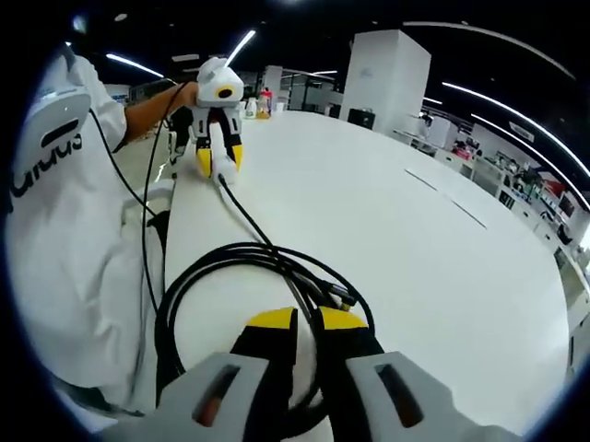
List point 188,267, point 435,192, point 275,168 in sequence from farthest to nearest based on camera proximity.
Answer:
point 435,192 > point 275,168 > point 188,267

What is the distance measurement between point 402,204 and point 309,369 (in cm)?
30.7

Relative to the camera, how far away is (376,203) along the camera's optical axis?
1.000 ft

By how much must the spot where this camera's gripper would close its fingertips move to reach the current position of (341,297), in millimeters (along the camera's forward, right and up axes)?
(20, 18, -4)

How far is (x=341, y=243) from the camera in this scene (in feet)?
0.699

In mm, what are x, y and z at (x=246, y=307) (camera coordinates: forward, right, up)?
(136, -46, -64)

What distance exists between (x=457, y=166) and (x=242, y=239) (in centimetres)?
257.1

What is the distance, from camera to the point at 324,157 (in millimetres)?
467

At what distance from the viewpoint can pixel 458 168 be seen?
175.2cm

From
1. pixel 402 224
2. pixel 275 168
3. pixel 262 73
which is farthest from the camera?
pixel 262 73

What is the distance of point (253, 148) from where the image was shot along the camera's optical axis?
46.6cm

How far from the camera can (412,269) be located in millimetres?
193

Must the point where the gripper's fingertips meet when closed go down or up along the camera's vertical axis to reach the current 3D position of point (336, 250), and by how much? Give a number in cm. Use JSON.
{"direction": "up", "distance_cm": 2.8}

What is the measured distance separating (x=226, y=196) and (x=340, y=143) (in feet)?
1.755

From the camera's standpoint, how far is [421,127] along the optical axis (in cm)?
223.5

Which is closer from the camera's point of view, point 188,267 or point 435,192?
point 188,267

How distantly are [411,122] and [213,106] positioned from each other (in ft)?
9.688

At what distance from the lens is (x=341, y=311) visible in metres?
0.103

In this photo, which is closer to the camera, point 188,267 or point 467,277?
point 188,267

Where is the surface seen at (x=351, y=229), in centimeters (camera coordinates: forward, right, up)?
(23.7, 5.7, -0.6)

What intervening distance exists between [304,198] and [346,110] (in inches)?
144.84

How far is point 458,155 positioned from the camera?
215.8cm

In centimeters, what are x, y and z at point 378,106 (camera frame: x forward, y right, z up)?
(259.1, 118.2, 193.5)

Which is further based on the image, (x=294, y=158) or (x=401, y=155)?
(x=401, y=155)

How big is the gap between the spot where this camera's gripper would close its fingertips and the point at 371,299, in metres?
0.056

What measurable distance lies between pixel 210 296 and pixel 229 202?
145 mm

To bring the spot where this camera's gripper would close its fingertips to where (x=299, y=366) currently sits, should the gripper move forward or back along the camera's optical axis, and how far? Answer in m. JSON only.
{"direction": "back", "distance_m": 0.022}
